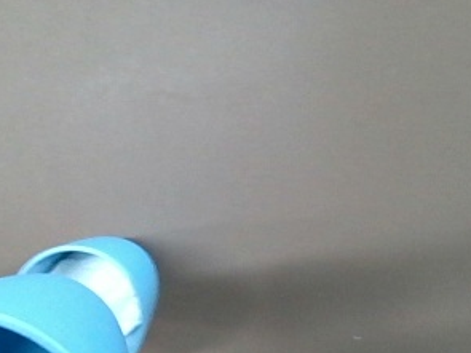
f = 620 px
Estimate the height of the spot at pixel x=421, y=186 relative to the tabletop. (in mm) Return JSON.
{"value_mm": 0}
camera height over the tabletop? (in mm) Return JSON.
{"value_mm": 428}
